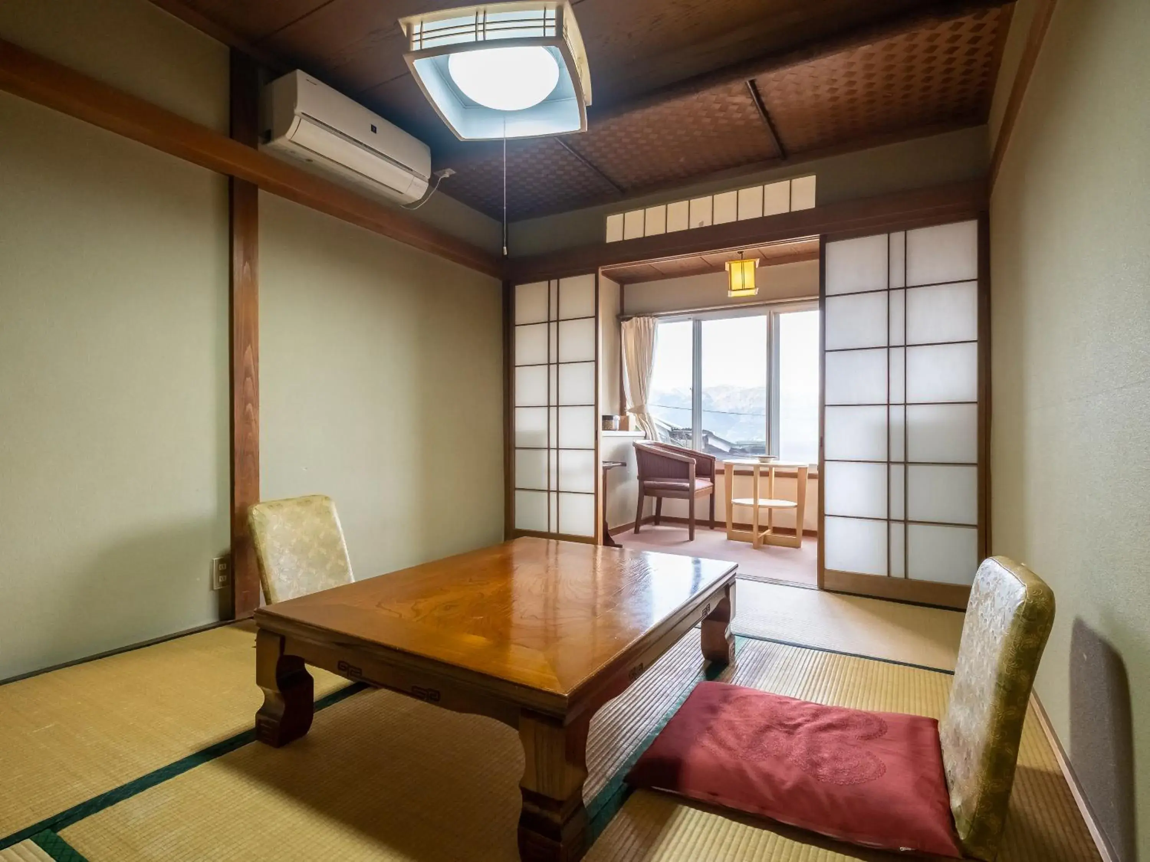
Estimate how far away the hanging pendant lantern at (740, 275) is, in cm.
448.8
